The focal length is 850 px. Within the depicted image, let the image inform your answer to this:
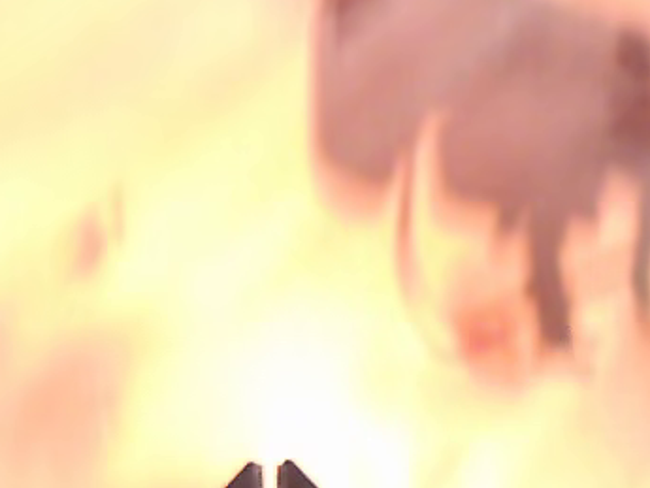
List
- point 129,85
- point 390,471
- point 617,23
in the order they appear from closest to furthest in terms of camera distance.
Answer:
point 390,471 → point 129,85 → point 617,23

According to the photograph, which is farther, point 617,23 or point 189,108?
point 617,23

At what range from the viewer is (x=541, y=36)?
0.363 meters

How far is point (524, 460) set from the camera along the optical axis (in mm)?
281

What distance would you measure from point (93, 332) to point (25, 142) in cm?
7.1

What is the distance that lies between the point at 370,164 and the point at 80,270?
0.112 meters

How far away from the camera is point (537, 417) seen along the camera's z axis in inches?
11.39

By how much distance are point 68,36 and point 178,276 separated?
0.320 ft

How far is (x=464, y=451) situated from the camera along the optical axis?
0.908ft

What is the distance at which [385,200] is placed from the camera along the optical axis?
0.309 metres

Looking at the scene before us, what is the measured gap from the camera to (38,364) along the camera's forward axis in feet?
0.822

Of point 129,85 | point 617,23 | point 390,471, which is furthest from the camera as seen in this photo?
point 617,23

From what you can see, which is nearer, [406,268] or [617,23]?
[406,268]

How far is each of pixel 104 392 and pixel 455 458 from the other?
0.373 ft

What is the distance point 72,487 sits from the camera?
0.239m

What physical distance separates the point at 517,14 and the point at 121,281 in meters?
0.201

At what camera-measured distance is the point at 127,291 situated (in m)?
0.268

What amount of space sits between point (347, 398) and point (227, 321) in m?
0.046

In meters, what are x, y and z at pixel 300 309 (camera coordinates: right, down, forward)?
(-0.008, 0.022, 0.282)

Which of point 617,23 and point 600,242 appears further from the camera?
point 617,23

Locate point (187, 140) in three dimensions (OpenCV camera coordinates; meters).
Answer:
(-0.048, -0.036, 0.298)

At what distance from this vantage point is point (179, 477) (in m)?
0.248

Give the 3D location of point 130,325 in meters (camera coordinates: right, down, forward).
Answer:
(-0.061, 0.026, 0.264)
